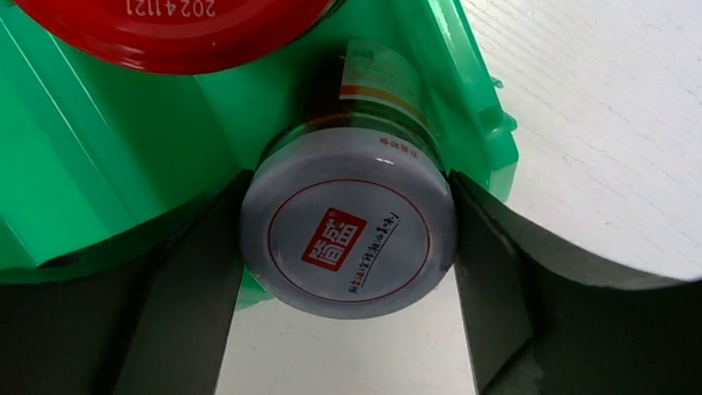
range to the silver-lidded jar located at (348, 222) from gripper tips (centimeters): 3.9
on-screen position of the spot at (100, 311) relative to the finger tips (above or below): below
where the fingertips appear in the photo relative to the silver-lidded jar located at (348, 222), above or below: above
